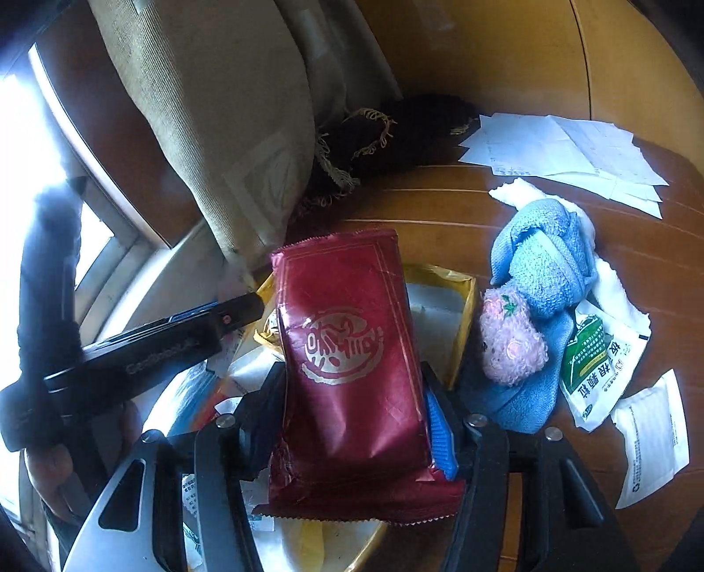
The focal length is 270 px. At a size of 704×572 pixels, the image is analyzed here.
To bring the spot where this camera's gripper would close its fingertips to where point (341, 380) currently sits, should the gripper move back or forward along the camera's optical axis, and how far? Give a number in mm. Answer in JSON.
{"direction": "back", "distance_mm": 31}

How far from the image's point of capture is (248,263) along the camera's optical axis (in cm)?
29.6

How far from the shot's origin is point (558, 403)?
120mm

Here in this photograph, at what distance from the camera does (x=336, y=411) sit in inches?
3.72

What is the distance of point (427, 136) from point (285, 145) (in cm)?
22.9

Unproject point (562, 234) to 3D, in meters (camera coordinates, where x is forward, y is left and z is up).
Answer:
(0.123, -0.127, 0.038)

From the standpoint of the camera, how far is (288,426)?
94 millimetres

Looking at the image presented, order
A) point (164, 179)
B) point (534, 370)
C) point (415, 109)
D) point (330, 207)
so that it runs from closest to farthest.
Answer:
point (534, 370) → point (164, 179) → point (330, 207) → point (415, 109)

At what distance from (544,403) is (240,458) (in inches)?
6.06

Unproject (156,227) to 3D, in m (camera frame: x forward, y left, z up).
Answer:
(0.246, 0.223, 0.080)

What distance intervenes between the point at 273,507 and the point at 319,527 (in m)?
0.071

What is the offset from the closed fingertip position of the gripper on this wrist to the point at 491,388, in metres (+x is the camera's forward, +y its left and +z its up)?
(0.005, -0.079, -0.015)

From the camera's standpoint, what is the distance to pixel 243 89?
0.652 ft

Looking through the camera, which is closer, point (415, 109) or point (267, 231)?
point (267, 231)

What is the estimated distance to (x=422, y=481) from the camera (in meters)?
0.078

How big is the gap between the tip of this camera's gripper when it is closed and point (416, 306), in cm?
8.7

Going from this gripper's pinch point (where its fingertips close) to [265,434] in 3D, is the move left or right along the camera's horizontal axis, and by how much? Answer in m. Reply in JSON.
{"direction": "left", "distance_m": 0.029}

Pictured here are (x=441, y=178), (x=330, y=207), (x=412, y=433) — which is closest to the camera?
(x=412, y=433)

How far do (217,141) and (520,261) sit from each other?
26.6cm

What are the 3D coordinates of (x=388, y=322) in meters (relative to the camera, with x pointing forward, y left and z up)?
(0.106, -0.015, -0.010)

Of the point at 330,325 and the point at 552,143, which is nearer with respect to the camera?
the point at 330,325

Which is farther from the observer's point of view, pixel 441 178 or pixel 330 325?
pixel 441 178

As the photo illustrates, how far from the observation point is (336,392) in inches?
3.82

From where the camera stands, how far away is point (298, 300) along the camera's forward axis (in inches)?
4.29

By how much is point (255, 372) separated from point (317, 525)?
12.3 centimetres

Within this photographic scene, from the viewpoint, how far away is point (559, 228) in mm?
121
